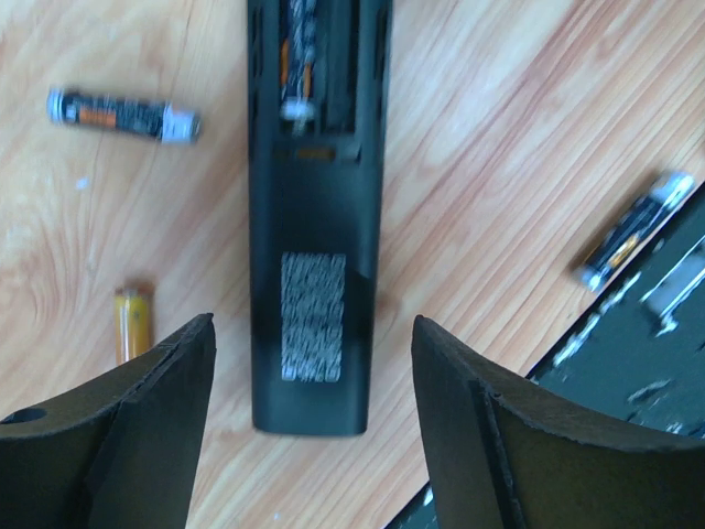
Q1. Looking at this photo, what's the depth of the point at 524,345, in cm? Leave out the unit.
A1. 17.0

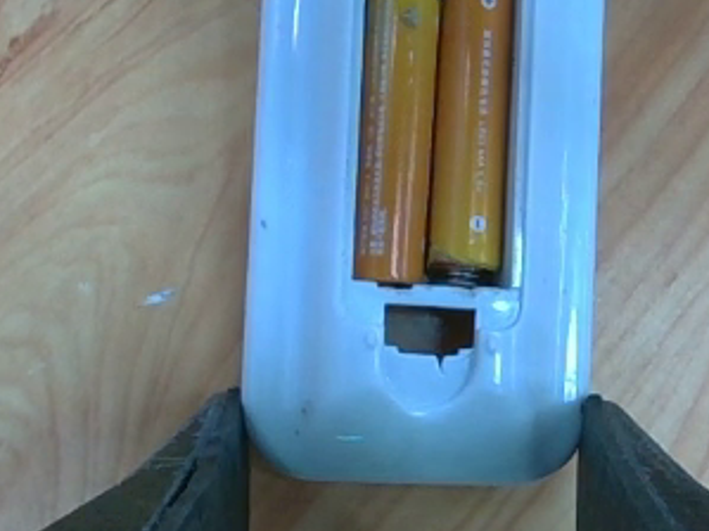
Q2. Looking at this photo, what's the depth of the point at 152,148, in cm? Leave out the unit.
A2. 15.6

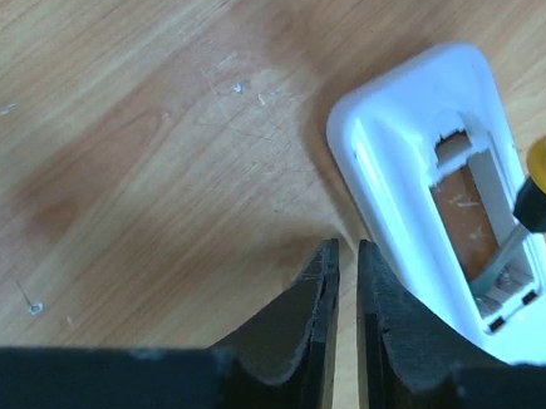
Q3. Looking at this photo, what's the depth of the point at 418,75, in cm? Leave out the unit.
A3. 13.3

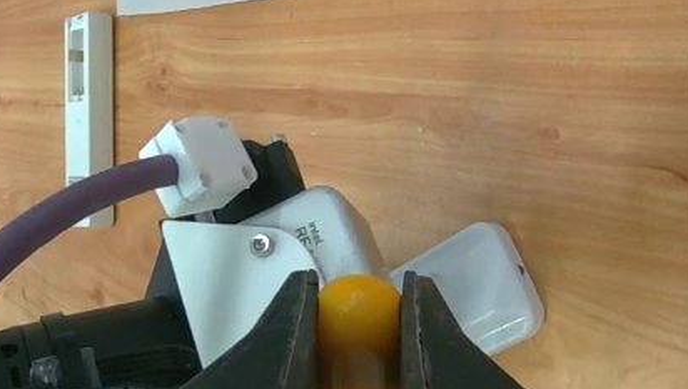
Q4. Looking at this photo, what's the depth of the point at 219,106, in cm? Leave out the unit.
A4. 42.4

